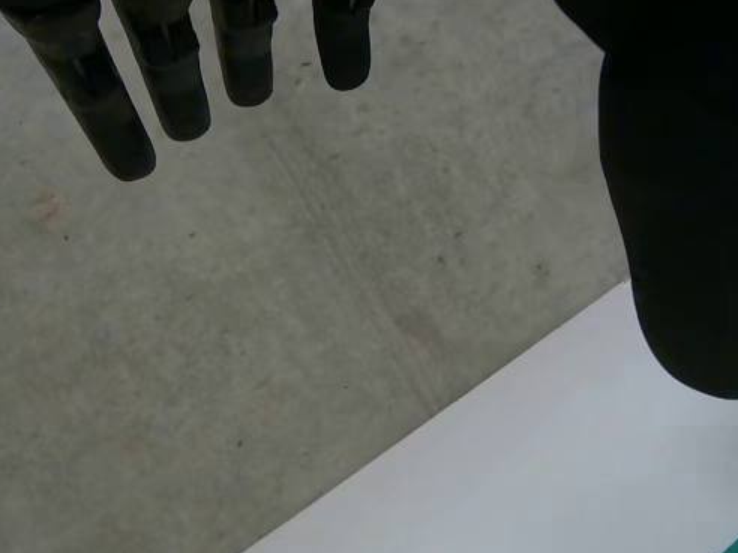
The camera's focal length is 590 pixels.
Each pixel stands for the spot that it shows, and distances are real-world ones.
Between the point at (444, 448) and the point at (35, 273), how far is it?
17.4 in
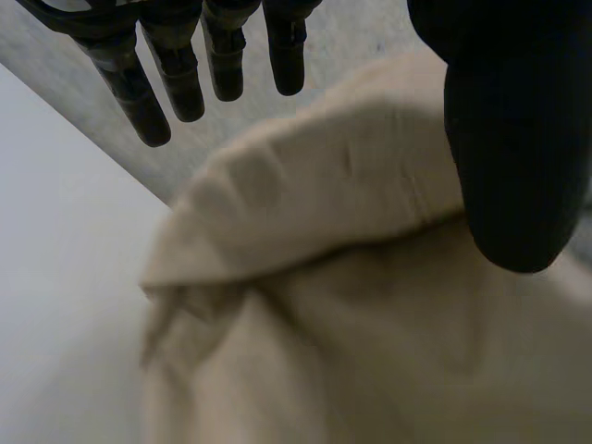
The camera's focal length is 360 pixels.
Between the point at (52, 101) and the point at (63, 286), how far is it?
10.2 in
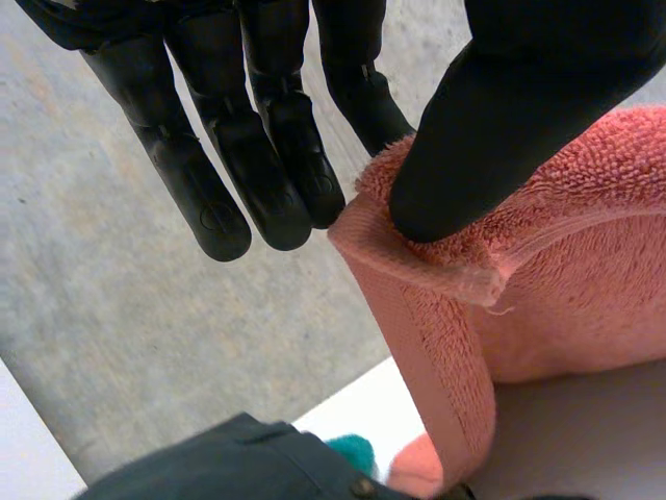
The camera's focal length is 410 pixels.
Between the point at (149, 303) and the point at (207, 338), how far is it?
3.8 in
